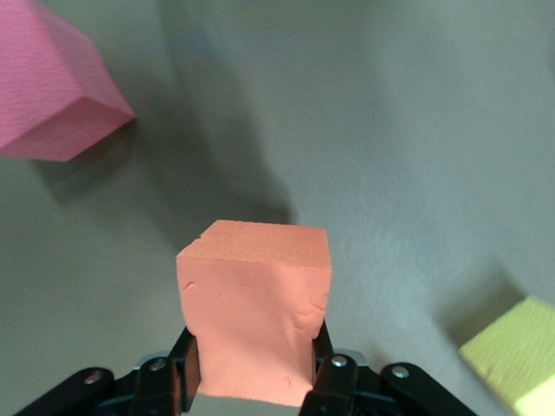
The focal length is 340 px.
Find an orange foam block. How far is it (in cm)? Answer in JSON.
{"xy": [255, 279], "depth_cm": 12.2}
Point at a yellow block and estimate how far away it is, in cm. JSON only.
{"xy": [512, 354], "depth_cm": 19.2}
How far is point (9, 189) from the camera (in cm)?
23.1
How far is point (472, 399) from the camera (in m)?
0.228
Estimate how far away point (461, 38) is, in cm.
21.1
